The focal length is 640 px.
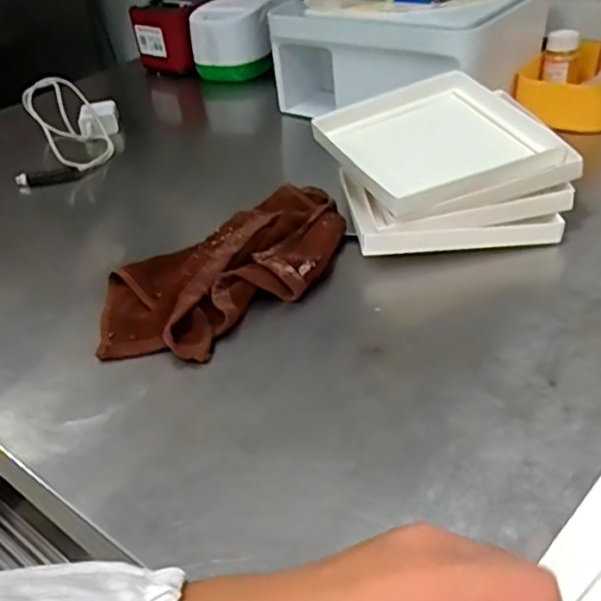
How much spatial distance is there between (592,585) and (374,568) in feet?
0.419

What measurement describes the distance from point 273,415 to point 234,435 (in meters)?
0.030

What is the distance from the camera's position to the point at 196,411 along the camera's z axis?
443 millimetres

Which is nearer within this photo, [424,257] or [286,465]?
[286,465]

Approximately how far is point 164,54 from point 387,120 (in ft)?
1.903

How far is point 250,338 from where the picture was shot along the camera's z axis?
522 millimetres

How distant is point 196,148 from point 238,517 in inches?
36.14

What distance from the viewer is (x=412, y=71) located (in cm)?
79.3

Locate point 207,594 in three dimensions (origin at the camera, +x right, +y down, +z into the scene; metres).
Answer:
(-0.042, 0.135, 0.293)

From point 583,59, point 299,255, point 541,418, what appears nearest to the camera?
point 541,418

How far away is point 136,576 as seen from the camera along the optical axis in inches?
11.79

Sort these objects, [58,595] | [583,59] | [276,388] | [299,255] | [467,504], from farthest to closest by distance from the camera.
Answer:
[583,59] > [299,255] > [276,388] > [467,504] > [58,595]

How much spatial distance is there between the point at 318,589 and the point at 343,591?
1.2 cm

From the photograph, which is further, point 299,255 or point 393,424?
point 299,255

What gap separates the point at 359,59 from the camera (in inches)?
31.40

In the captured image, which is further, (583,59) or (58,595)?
(583,59)

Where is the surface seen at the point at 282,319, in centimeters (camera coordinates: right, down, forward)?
(-1.5, 1.6, 54.2)

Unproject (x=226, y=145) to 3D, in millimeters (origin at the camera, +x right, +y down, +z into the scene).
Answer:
(-129, -272, 1120)

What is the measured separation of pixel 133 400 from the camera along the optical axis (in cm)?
46.4

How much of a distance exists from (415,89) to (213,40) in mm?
452

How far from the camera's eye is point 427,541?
28.5 cm

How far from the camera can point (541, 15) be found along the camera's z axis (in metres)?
0.806

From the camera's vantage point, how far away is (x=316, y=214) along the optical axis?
24.02 inches
